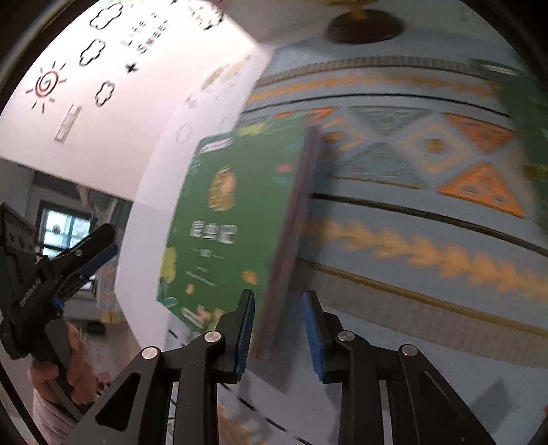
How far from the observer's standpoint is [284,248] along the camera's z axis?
0.513ft

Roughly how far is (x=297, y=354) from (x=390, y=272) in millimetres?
98

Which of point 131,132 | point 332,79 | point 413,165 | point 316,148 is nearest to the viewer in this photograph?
point 413,165

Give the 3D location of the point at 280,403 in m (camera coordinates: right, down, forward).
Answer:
(0.004, 0.149, 0.154)

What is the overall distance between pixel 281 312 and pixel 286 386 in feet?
0.232

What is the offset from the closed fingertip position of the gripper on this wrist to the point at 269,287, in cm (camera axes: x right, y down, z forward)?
(-0.7, -0.4, 2.1)

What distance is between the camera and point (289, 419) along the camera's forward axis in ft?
0.477

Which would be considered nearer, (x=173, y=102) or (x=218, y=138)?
(x=218, y=138)

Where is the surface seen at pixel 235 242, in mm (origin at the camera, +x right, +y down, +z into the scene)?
(-34, 0, 171)

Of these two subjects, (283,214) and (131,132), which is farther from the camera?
(131,132)

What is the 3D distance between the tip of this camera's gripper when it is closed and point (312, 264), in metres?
0.051

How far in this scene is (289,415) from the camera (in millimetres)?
146

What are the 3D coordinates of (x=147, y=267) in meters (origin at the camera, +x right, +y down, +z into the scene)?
(-0.260, 0.050, 0.365)

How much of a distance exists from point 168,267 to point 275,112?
231 mm

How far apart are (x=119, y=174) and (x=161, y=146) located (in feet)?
2.962

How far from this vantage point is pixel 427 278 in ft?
0.379

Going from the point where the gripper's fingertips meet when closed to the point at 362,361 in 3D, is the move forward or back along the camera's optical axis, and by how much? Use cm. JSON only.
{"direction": "back", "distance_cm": 6.9}

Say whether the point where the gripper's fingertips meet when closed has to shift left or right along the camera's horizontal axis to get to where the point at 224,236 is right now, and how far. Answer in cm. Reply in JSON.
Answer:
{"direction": "left", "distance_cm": 4.6}

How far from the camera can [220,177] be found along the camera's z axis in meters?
0.199

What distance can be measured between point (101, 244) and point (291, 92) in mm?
269

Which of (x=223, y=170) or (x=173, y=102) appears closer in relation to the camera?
(x=223, y=170)

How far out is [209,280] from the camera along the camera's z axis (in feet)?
0.592

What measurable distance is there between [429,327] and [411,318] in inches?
0.61

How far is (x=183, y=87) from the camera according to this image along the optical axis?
3.621 feet

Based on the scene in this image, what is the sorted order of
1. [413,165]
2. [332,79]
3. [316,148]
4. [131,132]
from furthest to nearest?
1. [131,132]
2. [332,79]
3. [316,148]
4. [413,165]

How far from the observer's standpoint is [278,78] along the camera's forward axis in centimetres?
24.8

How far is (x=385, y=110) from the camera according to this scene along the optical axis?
151 millimetres
